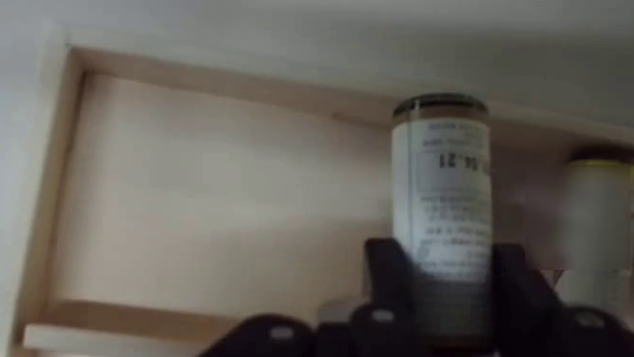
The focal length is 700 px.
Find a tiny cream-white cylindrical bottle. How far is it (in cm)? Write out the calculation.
Position in the image: (441, 188)
Endpoints: (392, 227), (492, 224)
Span in the image = √((492 - 392)² + (227 - 224)²) = 100 px
Actual span ≈ 2.3 cm
Depth = focal length · actual span / span in the image = 700 · 2.3 / 100 = 16.1 cm
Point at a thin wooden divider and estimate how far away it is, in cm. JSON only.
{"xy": [107, 341], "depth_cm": 20.3}
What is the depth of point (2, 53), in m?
0.221
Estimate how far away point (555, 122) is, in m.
0.225
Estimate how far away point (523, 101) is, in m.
0.254
